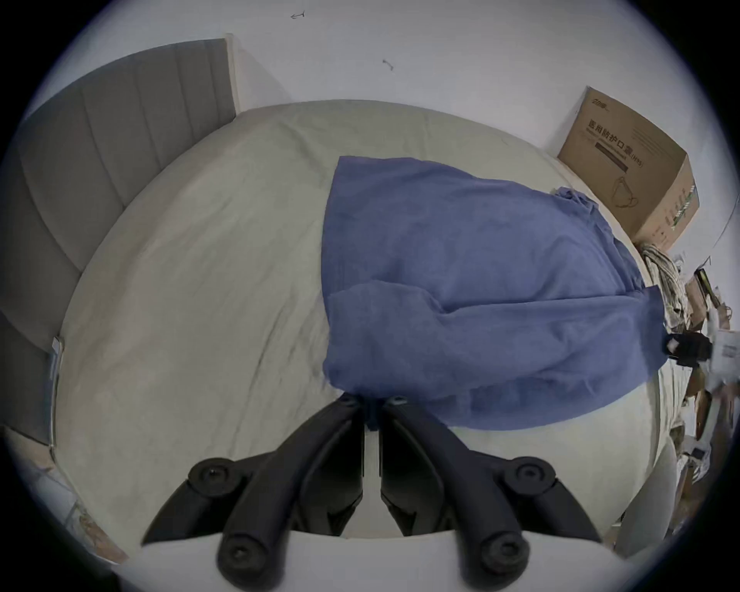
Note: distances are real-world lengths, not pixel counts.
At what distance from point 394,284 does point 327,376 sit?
8.1cm

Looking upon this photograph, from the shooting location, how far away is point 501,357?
0.137 meters

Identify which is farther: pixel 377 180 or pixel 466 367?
pixel 377 180

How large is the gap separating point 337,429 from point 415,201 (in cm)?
22.8

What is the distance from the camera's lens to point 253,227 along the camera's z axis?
190 millimetres

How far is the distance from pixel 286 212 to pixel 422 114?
0.655m

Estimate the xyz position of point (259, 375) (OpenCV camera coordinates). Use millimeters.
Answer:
(-71, 50, 124)

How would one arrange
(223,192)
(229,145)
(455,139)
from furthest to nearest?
(455,139) > (229,145) > (223,192)

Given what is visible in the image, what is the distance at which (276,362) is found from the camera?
13.0 cm

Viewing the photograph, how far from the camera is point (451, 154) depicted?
0.337 metres

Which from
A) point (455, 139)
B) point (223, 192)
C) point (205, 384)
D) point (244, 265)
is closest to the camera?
point (205, 384)

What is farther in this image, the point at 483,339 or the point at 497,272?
the point at 497,272

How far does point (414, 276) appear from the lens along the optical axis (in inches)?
6.75

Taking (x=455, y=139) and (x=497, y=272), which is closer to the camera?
(x=497, y=272)

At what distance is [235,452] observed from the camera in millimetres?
96

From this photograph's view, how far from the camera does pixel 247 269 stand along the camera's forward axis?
6.46 inches

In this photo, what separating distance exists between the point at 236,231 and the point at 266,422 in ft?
0.578

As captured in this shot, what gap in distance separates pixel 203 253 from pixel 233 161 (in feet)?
0.738

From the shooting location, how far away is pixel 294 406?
11.7cm

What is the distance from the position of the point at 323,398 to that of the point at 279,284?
91 mm

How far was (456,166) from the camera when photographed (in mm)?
306

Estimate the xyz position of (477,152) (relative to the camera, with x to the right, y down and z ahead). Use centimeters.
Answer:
(23.4, -31.5, 37.4)

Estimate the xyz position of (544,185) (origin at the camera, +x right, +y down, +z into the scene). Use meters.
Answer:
(0.398, -0.256, 0.356)
